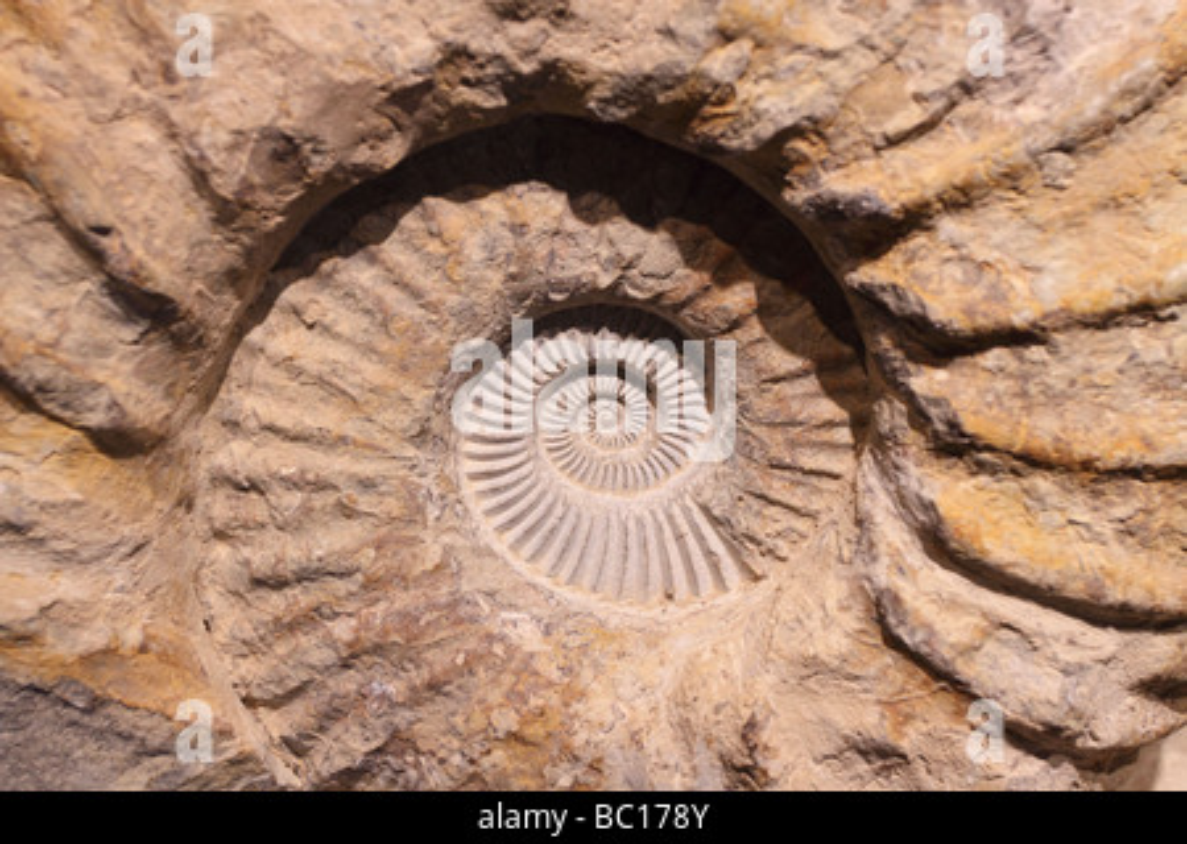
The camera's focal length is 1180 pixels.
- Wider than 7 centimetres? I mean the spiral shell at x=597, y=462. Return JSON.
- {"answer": true}
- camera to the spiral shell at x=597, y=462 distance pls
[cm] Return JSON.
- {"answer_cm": 33.8}
